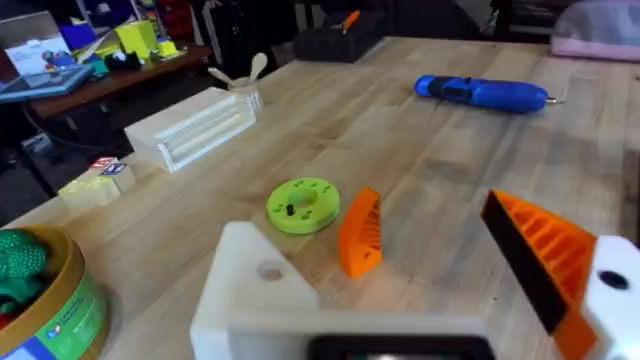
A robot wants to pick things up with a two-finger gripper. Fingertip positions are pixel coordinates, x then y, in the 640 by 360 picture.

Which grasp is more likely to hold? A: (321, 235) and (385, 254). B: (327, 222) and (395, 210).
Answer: B

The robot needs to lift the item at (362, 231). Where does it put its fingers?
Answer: [[346, 200], [381, 242]]

